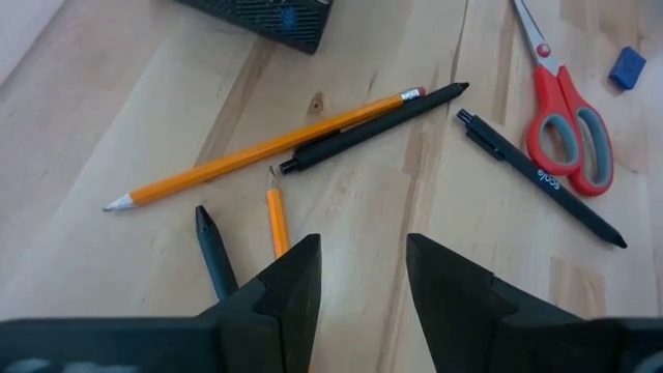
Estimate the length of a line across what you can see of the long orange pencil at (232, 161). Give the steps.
Physical span ≈ 18.8 cm
Endpoints: (104, 210), (425, 90)
Span in pixels = sqrt((425 - 104)^2 + (210 - 90)^2) = 343 px
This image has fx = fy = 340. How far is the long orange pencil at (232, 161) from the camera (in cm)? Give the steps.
Depth = focal length * physical span / span in pixels = 340 * 18.8 / 343 = 18.6 cm
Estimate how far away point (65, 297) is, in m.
0.137
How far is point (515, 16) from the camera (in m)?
0.273
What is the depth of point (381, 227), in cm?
18.4
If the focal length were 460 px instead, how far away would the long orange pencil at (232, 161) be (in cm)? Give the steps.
Depth = focal length * physical span / span in pixels = 460 * 18.8 / 343 = 25.2 cm
